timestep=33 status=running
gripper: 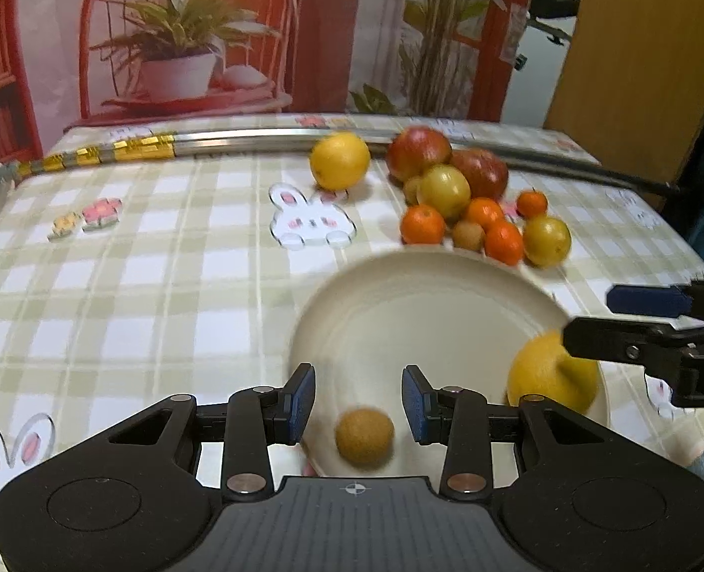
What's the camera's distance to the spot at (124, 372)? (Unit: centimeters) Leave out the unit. 19.5
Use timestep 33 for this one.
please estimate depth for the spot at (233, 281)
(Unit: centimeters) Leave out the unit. 25.9
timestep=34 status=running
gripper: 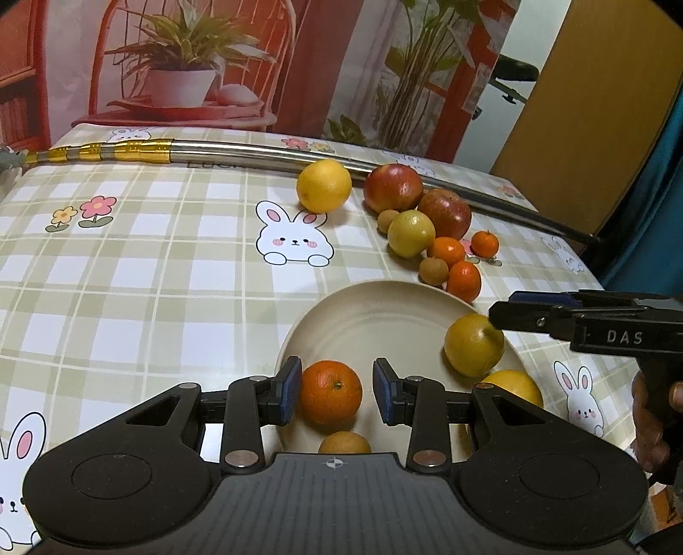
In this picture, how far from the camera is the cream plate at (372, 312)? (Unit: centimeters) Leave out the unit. 23.9
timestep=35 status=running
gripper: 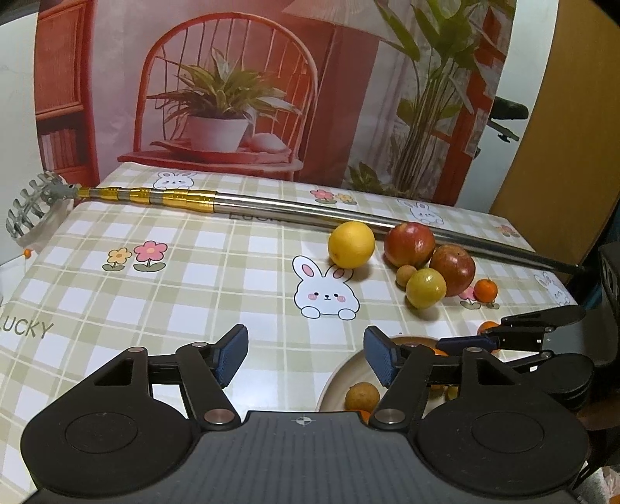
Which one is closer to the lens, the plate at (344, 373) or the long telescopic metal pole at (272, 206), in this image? plate
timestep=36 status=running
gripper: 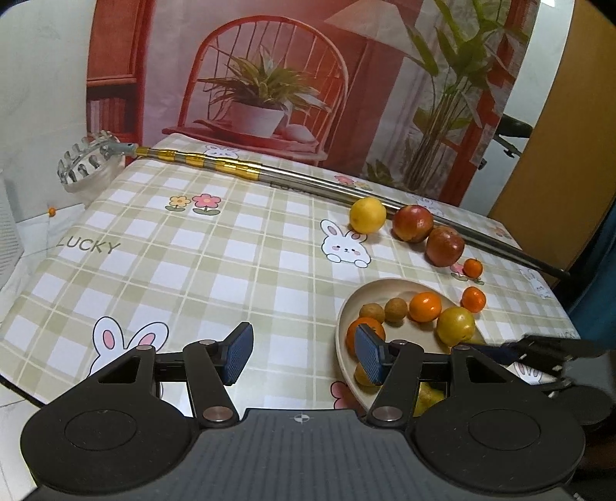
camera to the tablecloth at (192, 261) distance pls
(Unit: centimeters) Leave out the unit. 30.4
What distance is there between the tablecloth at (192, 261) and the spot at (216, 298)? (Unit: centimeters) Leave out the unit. 5.7
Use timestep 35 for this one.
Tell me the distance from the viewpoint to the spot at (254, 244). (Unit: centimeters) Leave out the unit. 35.6
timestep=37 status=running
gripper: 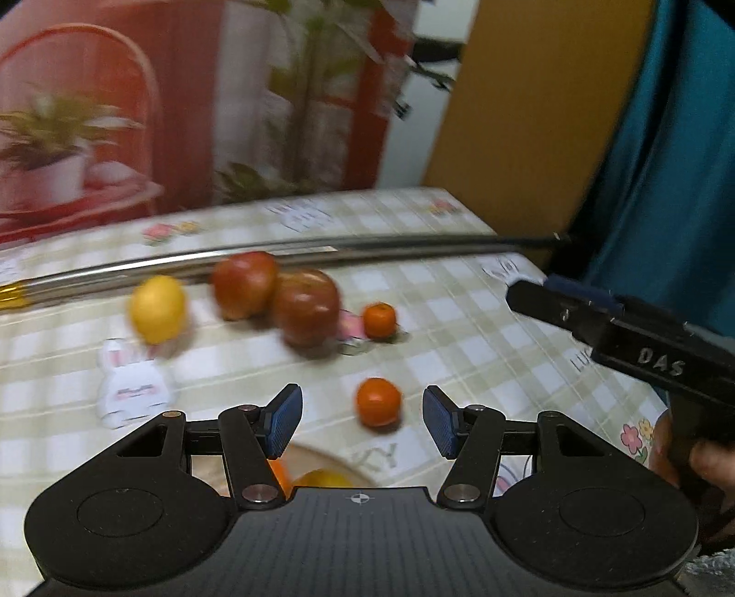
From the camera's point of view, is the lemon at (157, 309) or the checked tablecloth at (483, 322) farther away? checked tablecloth
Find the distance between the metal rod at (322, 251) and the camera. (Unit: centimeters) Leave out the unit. 37.9
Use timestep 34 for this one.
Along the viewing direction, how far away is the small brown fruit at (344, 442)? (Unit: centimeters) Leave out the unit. 14.9
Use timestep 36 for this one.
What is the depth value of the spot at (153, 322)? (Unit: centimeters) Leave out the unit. 23.5
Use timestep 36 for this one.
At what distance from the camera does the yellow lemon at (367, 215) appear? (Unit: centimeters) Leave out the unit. 40.5
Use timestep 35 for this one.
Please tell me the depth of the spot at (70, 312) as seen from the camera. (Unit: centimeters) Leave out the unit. 21.8
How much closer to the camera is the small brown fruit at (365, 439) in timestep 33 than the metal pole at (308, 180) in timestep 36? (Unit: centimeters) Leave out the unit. 31.3
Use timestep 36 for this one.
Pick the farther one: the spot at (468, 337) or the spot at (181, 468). spot at (468, 337)
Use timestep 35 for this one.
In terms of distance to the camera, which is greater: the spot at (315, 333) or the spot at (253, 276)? spot at (253, 276)
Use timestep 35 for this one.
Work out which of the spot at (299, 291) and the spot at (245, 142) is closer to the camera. spot at (299, 291)
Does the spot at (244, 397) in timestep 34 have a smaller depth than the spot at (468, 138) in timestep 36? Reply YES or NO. YES
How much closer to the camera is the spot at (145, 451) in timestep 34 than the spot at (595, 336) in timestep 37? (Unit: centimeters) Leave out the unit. 6.4
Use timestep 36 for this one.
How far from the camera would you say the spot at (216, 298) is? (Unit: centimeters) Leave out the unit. 27.8
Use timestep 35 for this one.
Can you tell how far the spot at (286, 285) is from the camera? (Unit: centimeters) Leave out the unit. 31.2
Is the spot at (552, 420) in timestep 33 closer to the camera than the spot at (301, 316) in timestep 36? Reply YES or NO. YES
